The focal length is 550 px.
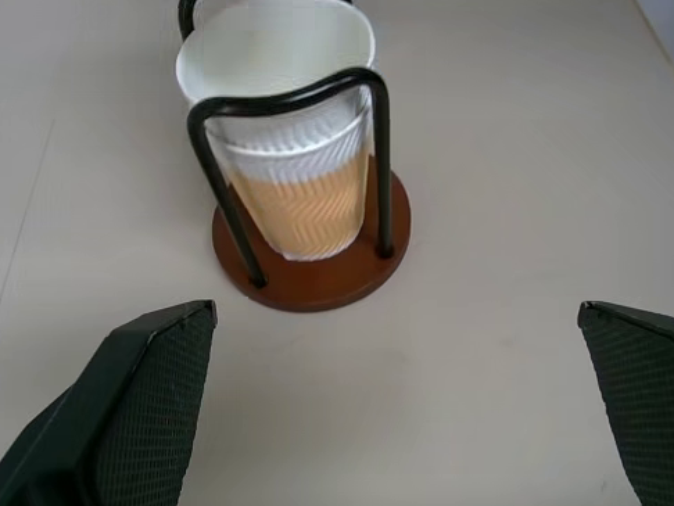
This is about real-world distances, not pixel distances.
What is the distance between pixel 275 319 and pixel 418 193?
104mm

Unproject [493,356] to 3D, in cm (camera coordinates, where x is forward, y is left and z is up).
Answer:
(24.9, -7.2, -4.8)

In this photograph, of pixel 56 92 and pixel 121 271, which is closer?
pixel 121 271

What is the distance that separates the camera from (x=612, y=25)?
1.179ft

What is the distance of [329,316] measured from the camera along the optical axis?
0.875 ft

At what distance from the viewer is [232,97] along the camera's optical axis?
0.18 meters

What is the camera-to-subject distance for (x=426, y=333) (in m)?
0.26

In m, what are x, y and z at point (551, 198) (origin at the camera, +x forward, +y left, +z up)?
(0.291, -0.114, 0.029)

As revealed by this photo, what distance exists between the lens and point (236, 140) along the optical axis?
19.5 cm

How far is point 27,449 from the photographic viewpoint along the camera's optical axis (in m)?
0.06

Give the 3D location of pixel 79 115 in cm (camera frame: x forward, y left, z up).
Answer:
(36.2, 17.0, 9.1)

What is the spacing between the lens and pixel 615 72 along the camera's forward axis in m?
0.34

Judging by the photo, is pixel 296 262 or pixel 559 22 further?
pixel 559 22

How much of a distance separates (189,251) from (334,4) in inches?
5.86

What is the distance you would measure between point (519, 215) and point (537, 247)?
21 mm

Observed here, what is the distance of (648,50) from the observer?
344 millimetres

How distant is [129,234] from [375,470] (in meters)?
0.18

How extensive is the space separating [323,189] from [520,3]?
0.25m

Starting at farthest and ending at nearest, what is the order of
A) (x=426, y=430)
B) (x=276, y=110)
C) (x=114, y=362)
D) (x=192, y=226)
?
(x=192, y=226)
(x=426, y=430)
(x=276, y=110)
(x=114, y=362)

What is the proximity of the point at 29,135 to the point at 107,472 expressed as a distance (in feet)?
1.18

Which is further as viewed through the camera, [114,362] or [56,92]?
[56,92]

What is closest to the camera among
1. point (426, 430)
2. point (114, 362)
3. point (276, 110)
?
point (114, 362)

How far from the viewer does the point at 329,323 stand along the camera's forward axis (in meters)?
0.27
